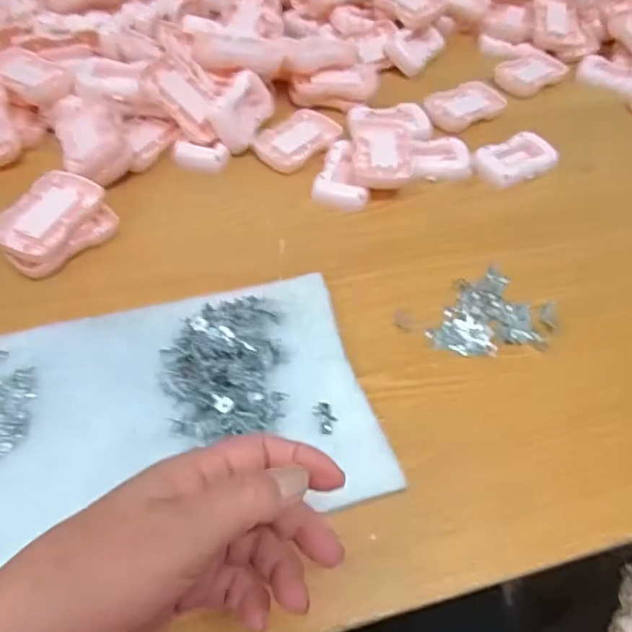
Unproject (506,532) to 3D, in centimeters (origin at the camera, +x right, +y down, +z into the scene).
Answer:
(12.1, 13.7, 35.3)

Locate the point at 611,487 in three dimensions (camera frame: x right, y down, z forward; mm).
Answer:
(198, 115, 374)

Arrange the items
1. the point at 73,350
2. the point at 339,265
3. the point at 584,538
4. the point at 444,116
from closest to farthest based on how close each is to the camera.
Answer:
the point at 584,538
the point at 73,350
the point at 339,265
the point at 444,116

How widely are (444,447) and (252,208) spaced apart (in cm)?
27.6

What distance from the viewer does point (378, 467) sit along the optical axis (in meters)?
0.368

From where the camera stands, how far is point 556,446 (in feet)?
1.286

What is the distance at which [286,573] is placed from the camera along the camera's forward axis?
0.261m

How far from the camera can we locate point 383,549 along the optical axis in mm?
343

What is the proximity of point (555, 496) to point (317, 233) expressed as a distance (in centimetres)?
28.2

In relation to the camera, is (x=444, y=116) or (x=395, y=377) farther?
(x=444, y=116)

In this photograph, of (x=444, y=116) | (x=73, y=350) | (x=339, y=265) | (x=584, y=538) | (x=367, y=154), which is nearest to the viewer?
(x=584, y=538)

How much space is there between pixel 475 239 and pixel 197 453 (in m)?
0.346

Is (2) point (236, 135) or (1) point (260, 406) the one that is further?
(2) point (236, 135)

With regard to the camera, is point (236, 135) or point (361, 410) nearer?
point (361, 410)

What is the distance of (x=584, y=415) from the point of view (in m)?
0.407

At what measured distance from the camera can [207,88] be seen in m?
0.559

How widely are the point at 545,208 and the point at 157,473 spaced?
1.445ft

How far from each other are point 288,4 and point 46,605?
745mm

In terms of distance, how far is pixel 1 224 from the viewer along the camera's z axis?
44.5 cm

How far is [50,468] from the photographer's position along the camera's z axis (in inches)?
14.02

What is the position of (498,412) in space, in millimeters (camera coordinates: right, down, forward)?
(133, 70, 407)

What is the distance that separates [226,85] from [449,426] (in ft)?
1.307

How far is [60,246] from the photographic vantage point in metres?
0.457
